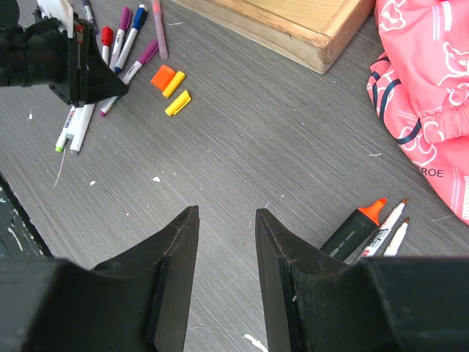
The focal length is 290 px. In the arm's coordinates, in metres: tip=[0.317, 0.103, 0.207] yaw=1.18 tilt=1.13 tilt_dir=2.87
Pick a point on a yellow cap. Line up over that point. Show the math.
Yellow cap: pixel (185, 98)
Going straight down, the gripper lands at: (270, 234)
Offset right in the image ≈ -0.109 m
Offset up in the image ≈ 0.183 m
Image right, in the arm's axes = (cos(yaw), sin(yaw)) = (cos(1.18), sin(1.18)) = (0.381, 0.925)
Image up, in the arm's axes = (-sin(yaw), cos(yaw)) = (-0.925, 0.381)
Move = offset right * image right + offset up * image up = -0.109 * (0.381, 0.925) + 0.183 * (-0.925, 0.381) = (-0.211, -0.031) m
New position = tip + move = (0.317, 0.103) + (-0.211, -0.031) = (0.106, 0.072) m
Distance to move = sqrt((-0.211)^2 + (-0.031)^2) = 0.213 m
Lined up to begin with (within 0.02 m)? 0.213 >= 0.02, so no
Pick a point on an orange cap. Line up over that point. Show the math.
Orange cap: pixel (165, 73)
Going straight down, the gripper lands at: (270, 234)
Offset right in the image ≈ -0.140 m
Offset up in the image ≈ 0.225 m
Image right, in the arm's axes = (cos(yaw), sin(yaw)) = (cos(1.18), sin(1.18)) = (0.381, 0.925)
Image up, in the arm's axes = (-sin(yaw), cos(yaw)) = (-0.925, 0.381)
Move = offset right * image right + offset up * image up = -0.140 * (0.381, 0.925) + 0.225 * (-0.925, 0.381) = (-0.261, -0.044) m
New position = tip + move = (0.317, 0.103) + (-0.261, -0.044) = (0.056, 0.059) m
Distance to move = sqrt((-0.261)^2 + (-0.044)^2) = 0.265 m
Lined up to begin with (within 0.02 m)? 0.265 >= 0.02, so no
